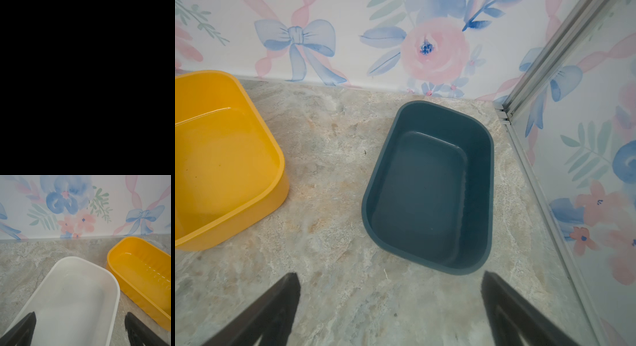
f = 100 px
Counting only the direction the gripper points, the white tub at <75, 290> is ahead of the jaw tips by 142 mm.
Relative to the end effector, the white tub at <75, 290> falls on the left.
